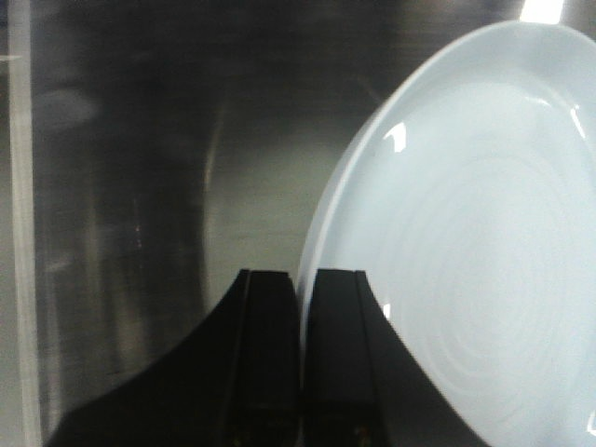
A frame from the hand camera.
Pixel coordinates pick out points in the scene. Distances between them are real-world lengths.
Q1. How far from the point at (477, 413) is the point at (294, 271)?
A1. Just about 97 mm.

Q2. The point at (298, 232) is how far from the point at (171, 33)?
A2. They're about 108 mm apart.

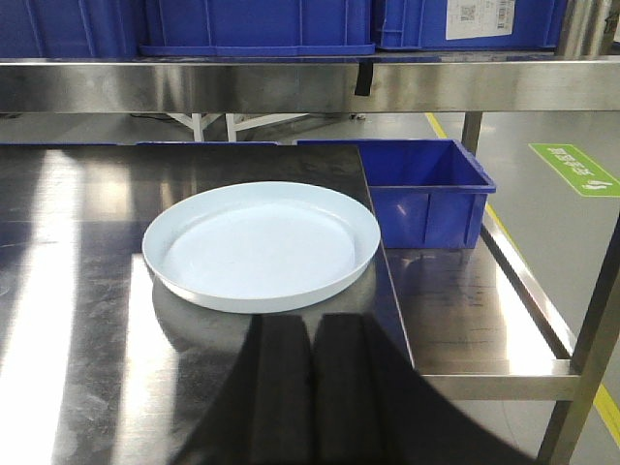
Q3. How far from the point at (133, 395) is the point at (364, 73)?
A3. Just about 440 mm.

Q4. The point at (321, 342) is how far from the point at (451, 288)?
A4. They're about 1021 mm apart.

